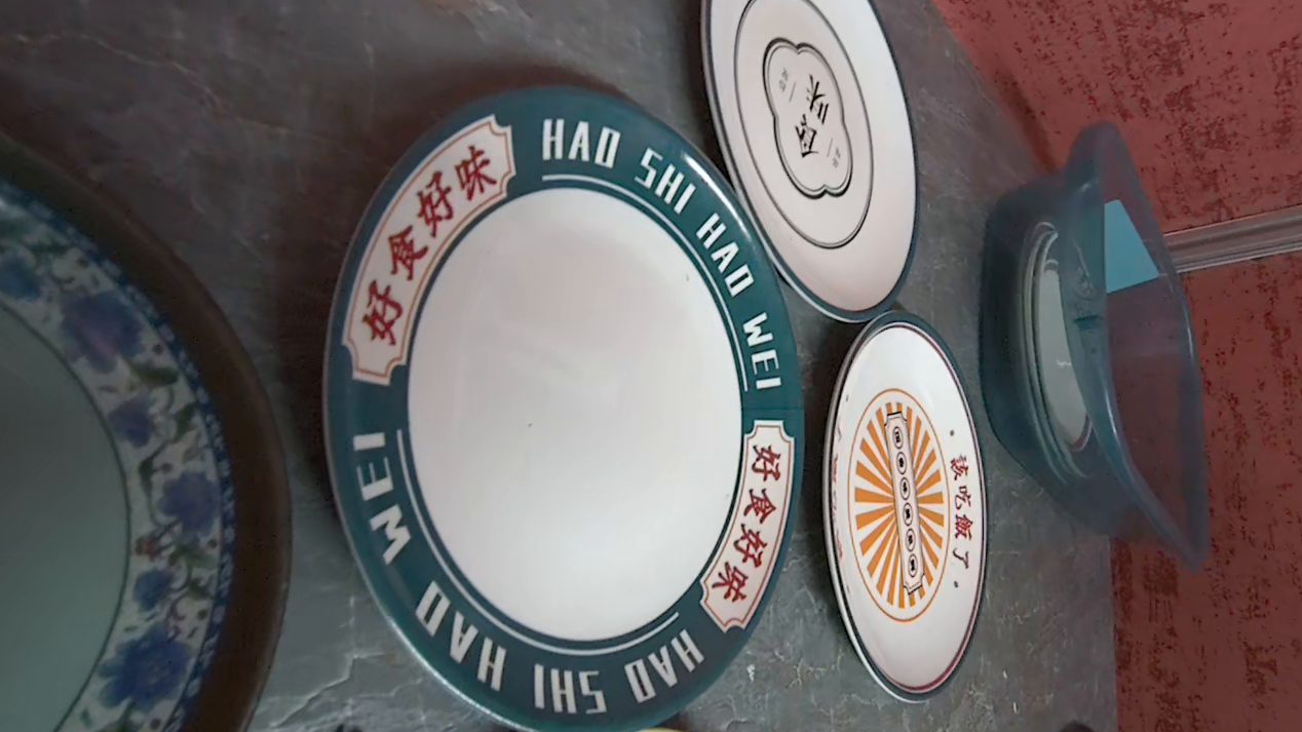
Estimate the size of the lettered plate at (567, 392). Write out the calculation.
Real size: about 17.2 cm
Edges: (501, 94), (625, 731)
Size in pixels = sqrt((625 - 501)^2 + (731 - 94)^2) = 649 px
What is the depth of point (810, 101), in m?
0.340
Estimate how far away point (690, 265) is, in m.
0.260
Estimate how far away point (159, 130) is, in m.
0.148
